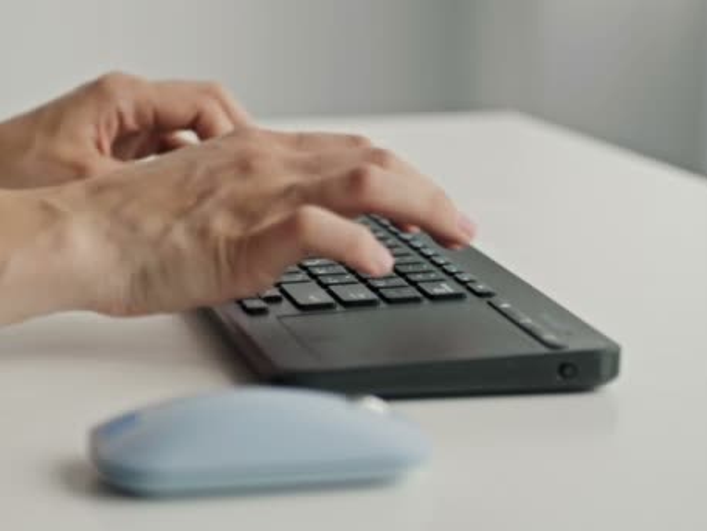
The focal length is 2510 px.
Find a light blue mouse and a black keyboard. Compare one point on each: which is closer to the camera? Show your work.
Light blue mouse: at (255, 443), depth ≈ 76.4 cm
Black keyboard: at (368, 289), depth ≈ 95.2 cm
Compare the depths: 76.4 < 95.2
Closer: light blue mouse
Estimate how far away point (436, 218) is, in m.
0.929
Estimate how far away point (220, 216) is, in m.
0.930
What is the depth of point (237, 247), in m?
0.911
